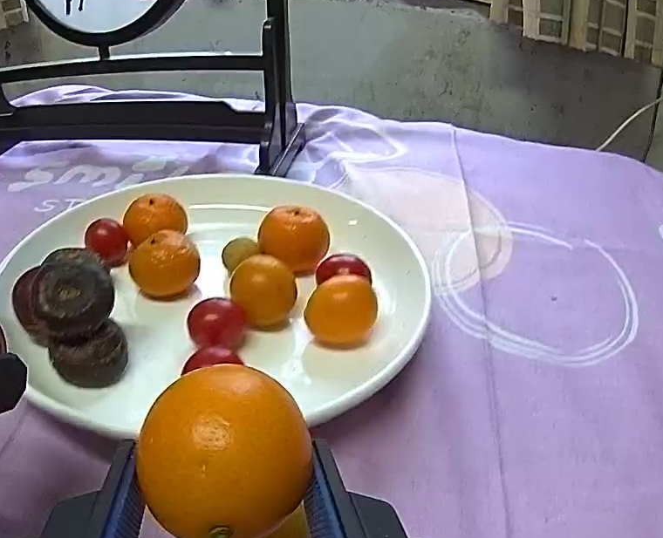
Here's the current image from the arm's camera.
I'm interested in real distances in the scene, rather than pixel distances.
Between the point at [624, 428] and the point at [46, 323], the distance is 29.9 cm.
Of the point at [46, 323] and the point at [59, 190], the shallower in depth is the point at [46, 323].
From the lens, the point at [228, 348] is about 26.7 cm away.
